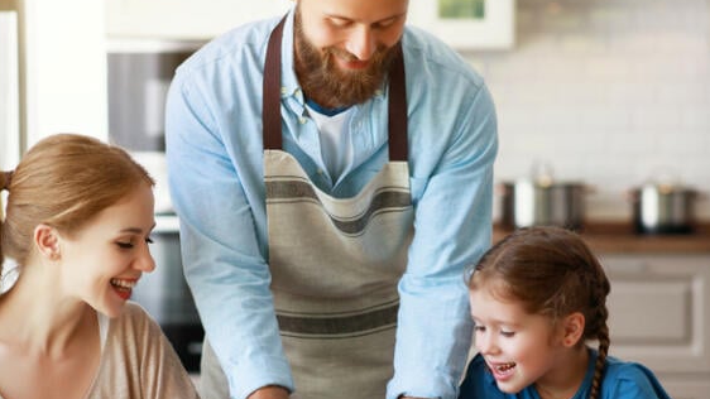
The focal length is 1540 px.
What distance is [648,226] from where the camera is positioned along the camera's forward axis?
526 centimetres

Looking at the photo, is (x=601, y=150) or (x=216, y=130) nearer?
(x=216, y=130)

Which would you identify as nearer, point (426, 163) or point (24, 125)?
point (426, 163)

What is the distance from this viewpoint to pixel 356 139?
239 centimetres

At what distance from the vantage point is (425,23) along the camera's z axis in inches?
206

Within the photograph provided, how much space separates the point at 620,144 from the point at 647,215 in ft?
1.34

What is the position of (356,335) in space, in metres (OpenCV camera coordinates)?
(0.00, 0.22, 2.48)

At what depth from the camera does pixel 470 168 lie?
2.37 m

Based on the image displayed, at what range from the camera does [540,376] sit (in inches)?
92.0

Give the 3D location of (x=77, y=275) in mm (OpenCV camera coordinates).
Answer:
(-393, 108, 2161)

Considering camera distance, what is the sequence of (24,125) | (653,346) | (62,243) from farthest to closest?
(653,346) > (24,125) > (62,243)

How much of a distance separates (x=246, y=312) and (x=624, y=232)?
3.37 meters

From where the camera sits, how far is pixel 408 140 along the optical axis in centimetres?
239

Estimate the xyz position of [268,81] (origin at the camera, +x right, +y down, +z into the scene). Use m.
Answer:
(-0.13, -0.18, 2.36)

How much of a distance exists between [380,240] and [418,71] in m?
0.27

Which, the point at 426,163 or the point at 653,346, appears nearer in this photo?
the point at 426,163

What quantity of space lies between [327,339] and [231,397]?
8.4 inches

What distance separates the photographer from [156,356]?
7.30 feet

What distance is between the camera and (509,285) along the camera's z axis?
2.28 metres

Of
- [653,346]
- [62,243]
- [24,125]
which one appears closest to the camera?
[62,243]

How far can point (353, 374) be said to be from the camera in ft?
8.11

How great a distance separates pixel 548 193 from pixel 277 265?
9.86 ft

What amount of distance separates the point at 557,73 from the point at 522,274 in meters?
3.38
